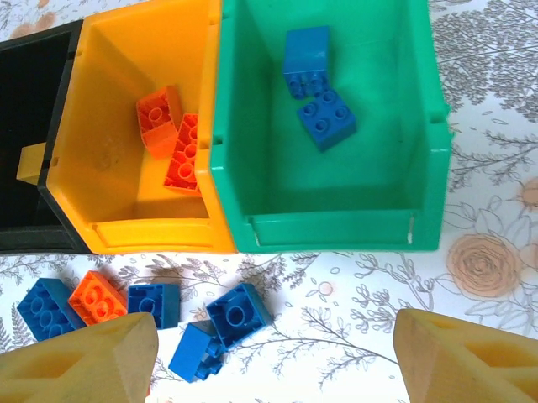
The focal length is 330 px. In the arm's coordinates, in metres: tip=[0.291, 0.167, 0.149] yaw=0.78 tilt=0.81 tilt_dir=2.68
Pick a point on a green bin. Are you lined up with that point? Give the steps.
Green bin: at (337, 231)
Where the gripper would land, going straight down: (340, 316)
Offset right in the picture ≈ 0.008 m
Offset up in the picture ≈ 0.048 m
Picture right, in the arm's axes = (cos(yaw), sin(yaw)) = (cos(0.78), sin(0.78)) = (0.711, 0.703)
Picture up, in the arm's axes = (-sin(yaw), cos(yaw)) = (-0.703, 0.711)
Move = offset right × picture right + offset up × picture up = 0.008 × (0.711, 0.703) + 0.048 × (-0.703, 0.711) = (-0.028, 0.040) m
New position = tip + move = (0.291, 0.167) + (-0.028, 0.040) = (0.263, 0.207) m
Length of the move = √((-0.028)² + 0.040²) = 0.049 m
Lined up (within 0.02 m)? 0.049 ≥ 0.02, so no
